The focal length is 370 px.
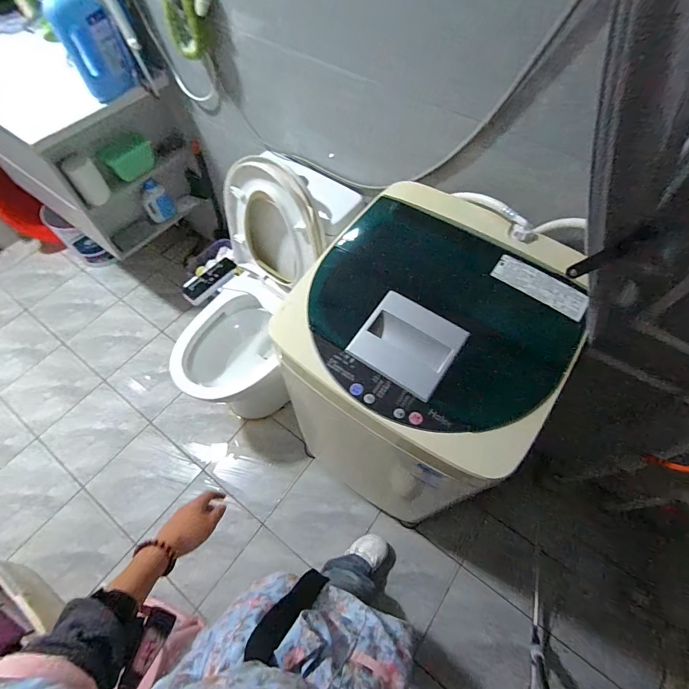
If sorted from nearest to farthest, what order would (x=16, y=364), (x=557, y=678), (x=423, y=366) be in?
(x=423, y=366) < (x=557, y=678) < (x=16, y=364)

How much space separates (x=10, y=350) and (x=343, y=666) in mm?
1856

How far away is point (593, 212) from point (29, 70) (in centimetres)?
173.7

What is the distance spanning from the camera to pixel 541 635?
1.04 meters

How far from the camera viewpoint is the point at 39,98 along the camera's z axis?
1.28 meters

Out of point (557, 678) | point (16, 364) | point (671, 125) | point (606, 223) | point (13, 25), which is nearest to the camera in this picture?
point (671, 125)

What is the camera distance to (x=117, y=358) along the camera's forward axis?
1.56m

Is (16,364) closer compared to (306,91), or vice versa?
(306,91)

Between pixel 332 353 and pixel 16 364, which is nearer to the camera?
pixel 332 353

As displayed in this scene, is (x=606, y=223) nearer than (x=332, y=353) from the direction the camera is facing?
Yes

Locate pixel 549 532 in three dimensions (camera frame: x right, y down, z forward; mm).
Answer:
(615, 565, 1122)

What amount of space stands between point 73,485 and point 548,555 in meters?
1.58

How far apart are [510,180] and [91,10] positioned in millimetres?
1099

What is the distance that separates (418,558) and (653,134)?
1.21 m

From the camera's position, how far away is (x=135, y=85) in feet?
3.63

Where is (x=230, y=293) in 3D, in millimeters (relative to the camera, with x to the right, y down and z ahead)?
(-388, -172, 1266)

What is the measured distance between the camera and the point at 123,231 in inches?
53.59

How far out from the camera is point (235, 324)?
50.71 inches

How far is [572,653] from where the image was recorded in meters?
1.07

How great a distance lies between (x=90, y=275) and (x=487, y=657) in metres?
2.12

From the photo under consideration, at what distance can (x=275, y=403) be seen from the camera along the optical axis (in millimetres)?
1459

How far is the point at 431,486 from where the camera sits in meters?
1.13

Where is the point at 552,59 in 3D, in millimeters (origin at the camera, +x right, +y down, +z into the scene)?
(312, -428, 561)
